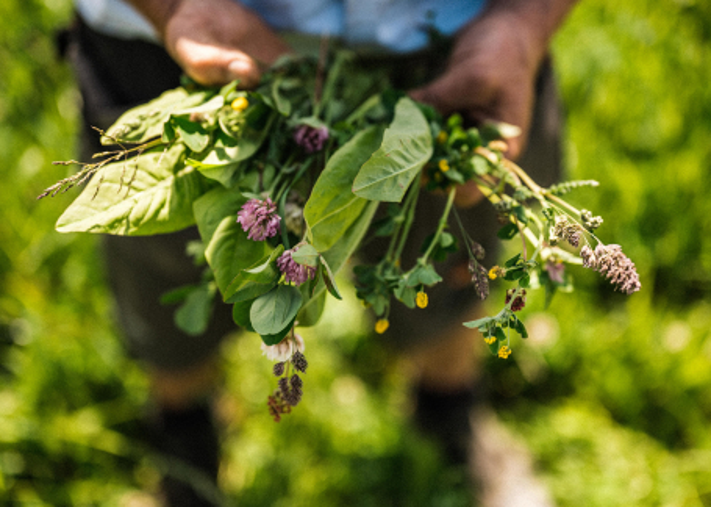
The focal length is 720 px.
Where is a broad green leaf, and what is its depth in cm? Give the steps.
Pixel: (138, 196)
Edges: (57, 222), (203, 177)
Size in the image = sqrt((203 - 57)^2 + (222 - 177)^2) = 153 px
Actual size: about 8.9 cm
Depth = focal length * actual size / size in the image = 720 * 8.9 / 153 = 41.9 cm
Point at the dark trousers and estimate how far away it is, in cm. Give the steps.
Pixel: (167, 255)
Edges: (83, 157), (552, 180)
Size in the image = sqrt((552 - 83)^2 + (180 - 157)^2) = 470 px
Actual size: about 41.4 cm
Depth = focal length * actual size / size in the image = 720 * 41.4 / 470 = 63.4 cm
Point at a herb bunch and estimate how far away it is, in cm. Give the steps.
Pixel: (322, 202)
Edges: (50, 188), (632, 263)
Size in the image = sqrt((632 - 50)^2 + (263 - 188)^2) = 587 px
Actual size: about 34.3 cm
Depth = focal length * actual size / size in the image = 720 * 34.3 / 587 = 42.1 cm
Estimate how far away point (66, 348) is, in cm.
88.6
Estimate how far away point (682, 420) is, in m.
0.835
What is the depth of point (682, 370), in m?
0.844
